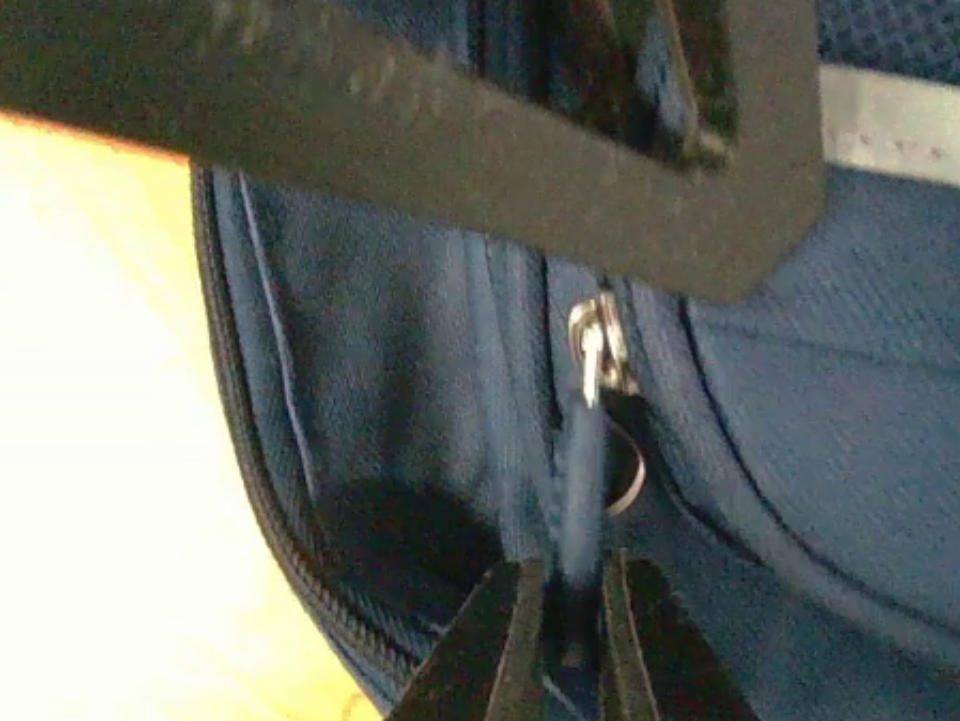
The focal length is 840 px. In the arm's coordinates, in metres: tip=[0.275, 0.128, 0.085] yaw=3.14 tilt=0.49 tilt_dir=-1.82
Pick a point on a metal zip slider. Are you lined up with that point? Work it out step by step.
Metal zip slider: pixel (604, 351)
Going straight down, the gripper lands at: (570, 603)
Offset right in the image ≈ 0.005 m
Offset up in the image ≈ 0.028 m
Image right, in the arm's axes = (cos(yaw), sin(yaw)) = (cos(3.14), sin(3.14)) = (-1.000, 0.002)
Image up, in the arm's axes = (-sin(yaw), cos(yaw)) = (-0.002, -1.000)
Move = offset right * image right + offset up * image up = 0.005 * (-1.000, 0.002) + 0.028 * (-0.002, -1.000) = (-0.005, -0.028) m
Target = tip + move = (0.275, 0.128) + (-0.005, -0.028) = (0.270, 0.100) m
Distance to move = sqrt((-0.005)^2 + (-0.028)^2) = 0.028 m
Lined up (within 0.02 m)? 0.028 >= 0.02, so no
